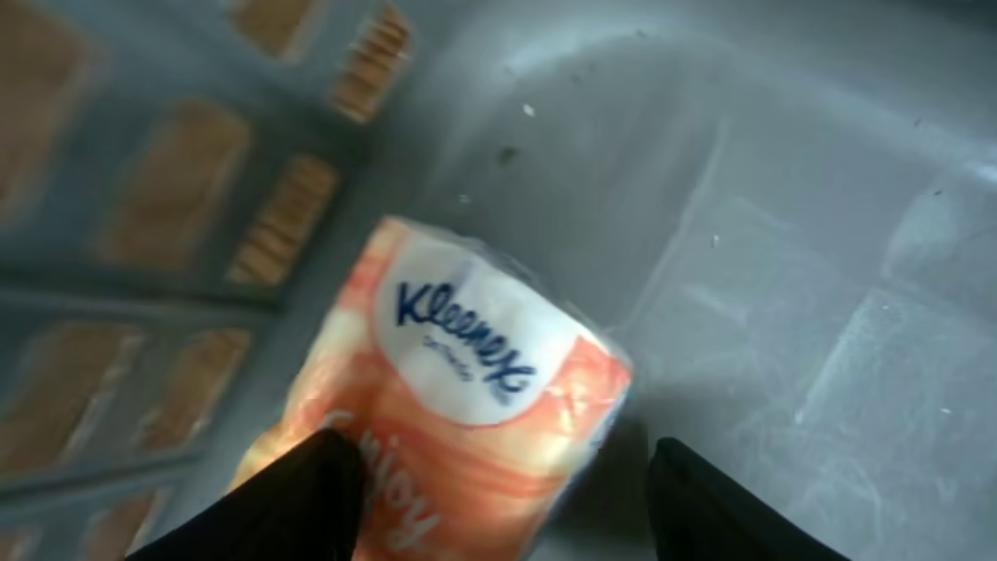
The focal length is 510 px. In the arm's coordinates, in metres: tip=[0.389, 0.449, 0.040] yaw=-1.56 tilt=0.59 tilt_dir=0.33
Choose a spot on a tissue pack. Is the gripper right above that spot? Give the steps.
Tissue pack: pixel (466, 359)
Spot straight below the gripper: (495, 460)
Gap right in the image ≈ -0.002 m
Gap up in the image ≈ 0.020 m
Image right, in the arm's axes = (cos(yaw), sin(yaw)) = (cos(-1.56), sin(-1.56)) = (0.011, -1.000)
Image up, in the arm's axes = (-sin(yaw), cos(yaw)) = (1.000, 0.011)
Move = gap right · image right + gap up · image up = -0.002 · (0.011, -1.000) + 0.020 · (1.000, 0.011) = (0.020, 0.002) m
New position = tip + move = (0.389, 0.449) + (0.020, 0.002) = (0.409, 0.451) m
Length of the move = √(0.020² + 0.002²) = 0.02010 m
Lined up (within 0.02 m)? 0.02010 ≥ 0.02, so no
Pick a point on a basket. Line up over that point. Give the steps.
Basket: pixel (810, 234)
Spot straight below the gripper: (495, 460)
Gap right in the image ≈ 0.059 m
Gap up in the image ≈ 0.044 m
Image right, in the arm's axes = (cos(yaw), sin(yaw)) = (cos(-1.56), sin(-1.56)) = (0.011, -1.000)
Image up, in the arm's axes = (-sin(yaw), cos(yaw)) = (1.000, 0.011)
Move = gap right · image right + gap up · image up = 0.059 · (0.011, -1.000) + 0.044 · (1.000, 0.011) = (0.045, -0.059) m
New position = tip + move = (0.389, 0.449) + (0.045, -0.059) = (0.434, 0.390) m
Length of the move = √(0.045² + (-0.059)²) = 0.074 m
Lined up before moving (within 0.02 m)? 0.074 ≥ 0.02, so no
